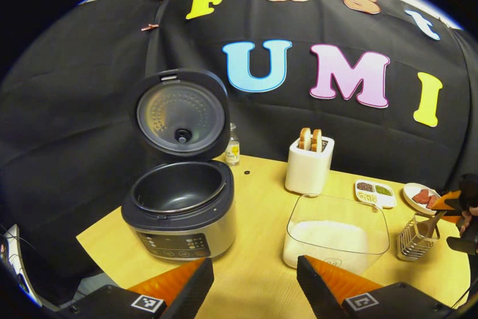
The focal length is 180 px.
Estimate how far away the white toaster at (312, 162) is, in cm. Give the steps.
Actual span ≈ 13.0 cm
Endpoints: (288, 158), (330, 166)
Apparent span = √((330 − 288)² + (166 − 158)²) = 43 px
Distance = focal length × actual span / apparent span = 180 × 13.0 / 43 = 54.4 cm
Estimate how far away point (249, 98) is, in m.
0.782
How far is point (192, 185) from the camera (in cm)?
46.0
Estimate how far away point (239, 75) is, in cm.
74.8
